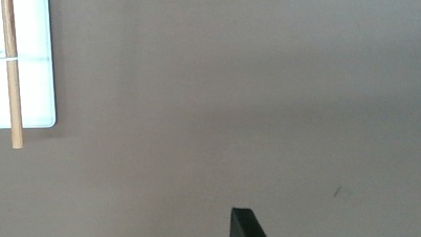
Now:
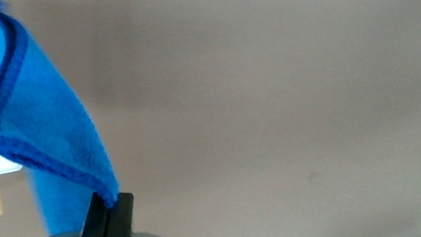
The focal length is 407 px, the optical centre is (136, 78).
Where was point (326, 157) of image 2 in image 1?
[357, 173]
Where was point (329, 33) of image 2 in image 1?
[361, 42]
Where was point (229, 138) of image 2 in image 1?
[247, 134]
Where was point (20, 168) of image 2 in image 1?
[52, 125]
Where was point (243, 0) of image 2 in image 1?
[266, 2]
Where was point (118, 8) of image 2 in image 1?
[147, 0]
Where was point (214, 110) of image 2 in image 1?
[232, 103]
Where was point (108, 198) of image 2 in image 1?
on the gripper
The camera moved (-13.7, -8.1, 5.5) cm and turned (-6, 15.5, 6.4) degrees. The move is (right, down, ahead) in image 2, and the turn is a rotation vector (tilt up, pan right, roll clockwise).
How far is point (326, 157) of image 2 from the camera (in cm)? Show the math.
Match in image 1: (357, 173)
Lens distortion: small
Corrected for the turn = (357, 173) rotated by (6, -15.5, -6.4) degrees = (234, 105)
Disparity in x = 234 − 326 = -92 px
Pixels from centre = 234 − 136 = 98 px
Depth = (focal length × move right − pixels from centre × move ahead) ÷ disparity = (407 × (-13.7) − 98 × 5.5) ÷ (-92) = (-5575.9 − 539) ÷ (-92) = -6114.9 ÷ (-92) = 66.5 cm
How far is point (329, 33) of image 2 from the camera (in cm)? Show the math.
Match in image 1: (361, 42)
Lens distortion: small
Corrected for the turn = (361, 42) rotated by (6, -15.5, -6.4) degrees = (229, -13)
Disparity in x = 229 − 329 = -100 px
Pixels from centre = 229 − 136 = 93 px
Depth = (focal length × move right − pixels from centre × move ahead) ÷ disparity = (407 × (-13.7) − 93 × 5.5) ÷ (-100) = (-5575.9 − 511.5) ÷ (-100) = -6087.4 ÷ (-100) = 60.9 cm
